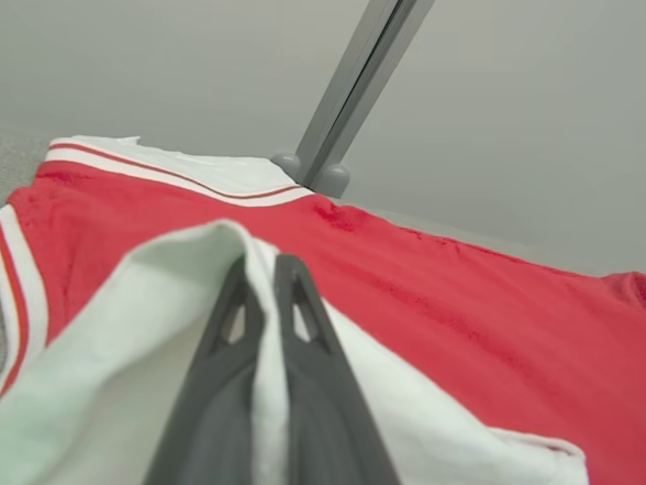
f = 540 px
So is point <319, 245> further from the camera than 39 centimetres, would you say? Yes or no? no
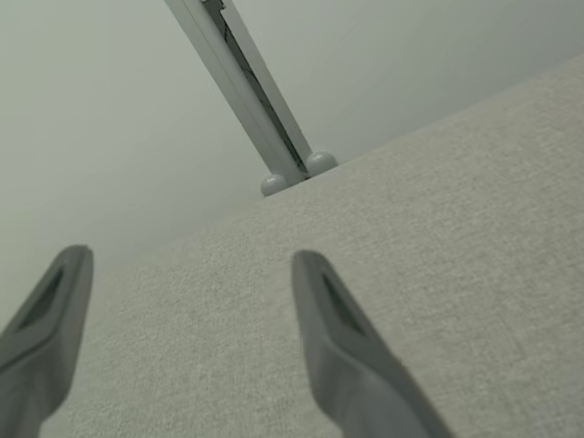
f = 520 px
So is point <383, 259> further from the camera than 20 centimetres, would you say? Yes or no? yes
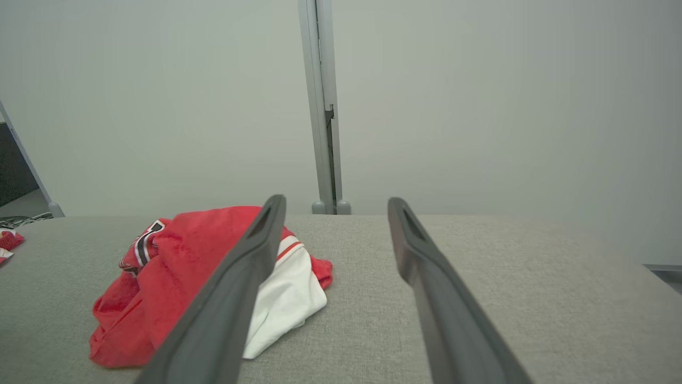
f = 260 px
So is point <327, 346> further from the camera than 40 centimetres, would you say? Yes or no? no
